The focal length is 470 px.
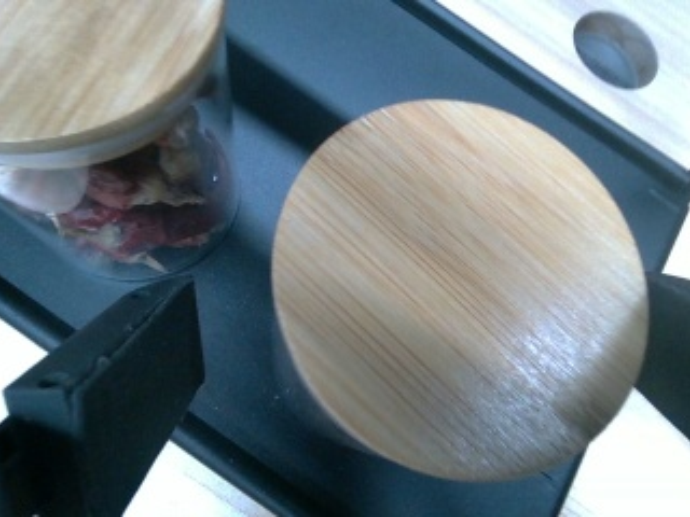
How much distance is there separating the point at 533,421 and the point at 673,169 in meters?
0.178

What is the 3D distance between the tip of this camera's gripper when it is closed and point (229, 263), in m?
0.074

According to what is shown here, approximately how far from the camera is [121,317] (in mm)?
74

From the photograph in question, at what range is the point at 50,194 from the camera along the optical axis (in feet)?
0.311

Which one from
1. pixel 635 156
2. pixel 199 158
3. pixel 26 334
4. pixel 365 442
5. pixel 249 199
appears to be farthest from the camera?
pixel 635 156

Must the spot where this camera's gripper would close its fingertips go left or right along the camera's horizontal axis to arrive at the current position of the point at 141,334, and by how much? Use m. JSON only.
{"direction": "left", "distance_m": 0.045}

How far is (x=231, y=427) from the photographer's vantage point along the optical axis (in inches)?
5.78

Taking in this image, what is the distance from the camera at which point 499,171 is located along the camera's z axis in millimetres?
87

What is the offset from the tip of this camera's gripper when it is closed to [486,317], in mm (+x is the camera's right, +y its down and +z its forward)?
(9, 3, -34)

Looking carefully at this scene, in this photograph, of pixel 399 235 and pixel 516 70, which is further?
pixel 516 70

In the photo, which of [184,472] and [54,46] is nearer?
[54,46]

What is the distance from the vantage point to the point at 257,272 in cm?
16.3

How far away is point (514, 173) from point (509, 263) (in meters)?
0.018

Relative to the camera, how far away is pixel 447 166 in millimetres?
85

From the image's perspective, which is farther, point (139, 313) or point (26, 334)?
point (26, 334)

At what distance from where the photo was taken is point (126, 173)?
0.316 ft

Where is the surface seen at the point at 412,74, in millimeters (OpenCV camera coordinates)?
(29, -79, 199)

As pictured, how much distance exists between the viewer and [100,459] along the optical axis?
0.062 meters

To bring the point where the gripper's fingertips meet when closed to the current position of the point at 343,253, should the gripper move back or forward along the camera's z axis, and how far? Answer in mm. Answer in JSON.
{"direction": "back", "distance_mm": 34}

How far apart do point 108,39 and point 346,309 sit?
0.062 meters

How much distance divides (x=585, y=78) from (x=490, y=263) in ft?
0.652

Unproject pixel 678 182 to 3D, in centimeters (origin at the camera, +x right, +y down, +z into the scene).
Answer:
(14.5, -3.3, 19.5)

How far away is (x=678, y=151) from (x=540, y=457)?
22.2 cm

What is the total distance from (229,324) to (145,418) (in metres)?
0.083

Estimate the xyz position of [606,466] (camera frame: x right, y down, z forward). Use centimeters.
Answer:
(10.0, 7.9, 17.2)

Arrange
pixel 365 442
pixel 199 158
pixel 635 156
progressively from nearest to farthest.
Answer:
pixel 365 442 → pixel 199 158 → pixel 635 156

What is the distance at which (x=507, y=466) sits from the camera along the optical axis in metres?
0.070
